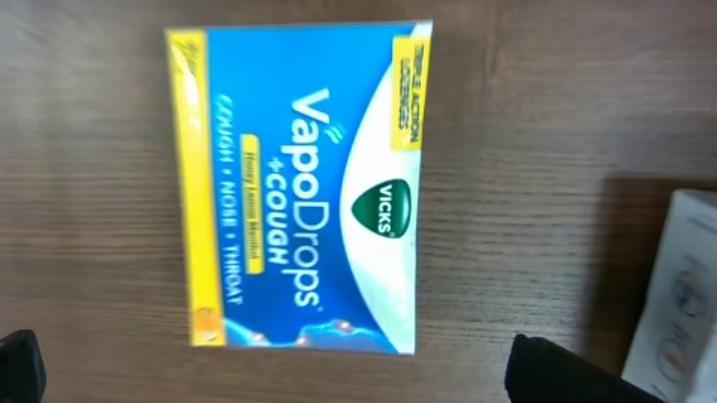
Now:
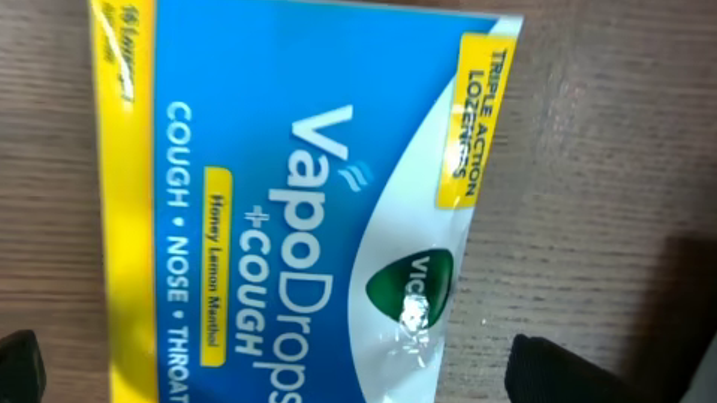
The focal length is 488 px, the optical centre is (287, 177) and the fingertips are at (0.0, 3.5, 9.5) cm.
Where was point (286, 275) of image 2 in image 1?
[297, 204]
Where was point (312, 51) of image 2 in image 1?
[300, 57]
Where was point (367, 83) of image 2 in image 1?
[335, 73]
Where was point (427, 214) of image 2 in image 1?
[385, 155]
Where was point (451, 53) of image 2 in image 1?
[387, 49]
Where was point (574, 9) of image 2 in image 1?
[493, 15]
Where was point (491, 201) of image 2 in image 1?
[455, 158]
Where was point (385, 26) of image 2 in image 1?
[343, 37]
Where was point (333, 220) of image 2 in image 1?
[324, 164]
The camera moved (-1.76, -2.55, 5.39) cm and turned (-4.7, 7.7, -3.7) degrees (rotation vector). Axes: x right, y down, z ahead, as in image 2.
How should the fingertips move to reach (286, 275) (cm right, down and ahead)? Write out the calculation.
In image 1: (297, 204)
Lens distortion: small
Without the rotation = (297, 204) rotated by (4.7, -7.7, 3.7) degrees = (231, 162)
Shift in y = 162 − 275 = -113 px
Pixels from centre = 162 − 177 = -15 px
Depth = (focal length × move down − pixels from centre × move ahead) / shift = (488 × (-2.55) − (-15) × 5.39) / (-113) = (-1244.4 − (-80.85)) / (-113) = -1163.55 / (-113) = 10.3 cm
Right of the camera = (x − centre x) × depth / focal length = (286 − 287) × 10.3 / 488 = 0.0 cm
Down from the camera = (y − centre y) × depth / focal length = (275 − 177) × 10.3 / 488 = 2.1 cm
From the fingertips = (right, down, depth) − fingertips = (0.0, 2.1, 10.3) − (0.0, 3.5, 9.5) = (0.0, -1.4, 0.8) cm
Is that point where the fingertips would close? maybe
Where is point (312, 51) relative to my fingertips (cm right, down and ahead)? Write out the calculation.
In image 1: (300, 57)
Lens distortion: small
Without the rotation = (300, 57) rotated by (4.7, -7.7, 3.7) degrees = (243, 12)
Shift in x = 243 − 312 = -69 px
Pixels from centre = 243 − 287 = -44 px
Depth = (focal length × move right − pixels from centre × move ahead) / shift = (488 × (-1.76) − (-44) × 5.39) / (-69) = (-858.88 − (-237.16)) / (-69) = -621.72 / (-69) = 9.0 cm
Right of the camera = (x − centre x) × depth / focal length = (312 − 287) × 9.0 / 488 = 0.5 cm
Down from the camera = (y − centre y) × depth / focal length = (51 − 177) × 9.0 / 488 = -2.3 cm
From the fingertips = (right, down, depth) − fingertips = (0.5, -2.3, 9.0) − (0.0, 3.5, 9.5) = (0.5, -5.8, -0.5) cm
Is that point where the fingertips would close? no
